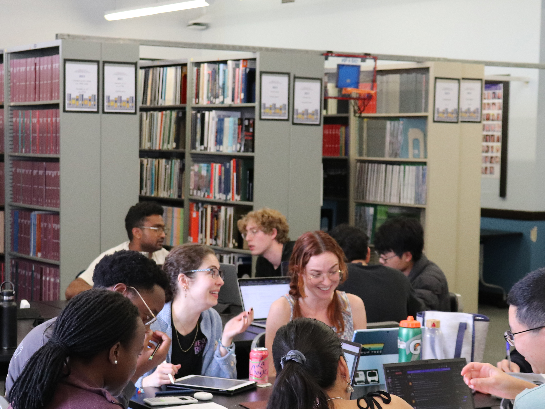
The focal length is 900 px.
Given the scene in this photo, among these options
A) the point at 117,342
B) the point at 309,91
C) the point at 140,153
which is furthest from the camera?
the point at 140,153

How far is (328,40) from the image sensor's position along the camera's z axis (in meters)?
11.7

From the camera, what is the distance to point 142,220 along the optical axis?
5.19 meters

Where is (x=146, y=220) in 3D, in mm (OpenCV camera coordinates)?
(-730, 91, 5196)

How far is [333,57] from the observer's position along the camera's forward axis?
8464 mm

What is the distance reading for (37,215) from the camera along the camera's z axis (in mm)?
6520

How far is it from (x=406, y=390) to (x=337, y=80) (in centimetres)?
487

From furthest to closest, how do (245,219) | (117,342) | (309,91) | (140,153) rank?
(140,153), (309,91), (245,219), (117,342)

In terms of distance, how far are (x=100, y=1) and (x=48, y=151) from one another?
7.09 m

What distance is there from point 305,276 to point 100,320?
66.9 inches

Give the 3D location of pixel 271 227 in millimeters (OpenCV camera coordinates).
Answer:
(-9, 137, 5407)

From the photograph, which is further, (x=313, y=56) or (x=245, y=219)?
(x=313, y=56)

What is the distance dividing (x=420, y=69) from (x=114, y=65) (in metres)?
2.73

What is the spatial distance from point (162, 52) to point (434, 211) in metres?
7.00

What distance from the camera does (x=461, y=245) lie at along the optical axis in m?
7.75

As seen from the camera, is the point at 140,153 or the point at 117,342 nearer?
the point at 117,342

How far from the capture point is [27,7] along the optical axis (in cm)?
1223

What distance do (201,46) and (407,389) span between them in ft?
15.1

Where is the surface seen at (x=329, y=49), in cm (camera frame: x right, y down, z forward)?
(75, -203, 1186)

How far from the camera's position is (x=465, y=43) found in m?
9.96

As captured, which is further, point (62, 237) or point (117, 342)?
point (62, 237)

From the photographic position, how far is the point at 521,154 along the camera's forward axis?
31.7 feet

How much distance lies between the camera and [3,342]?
145 inches
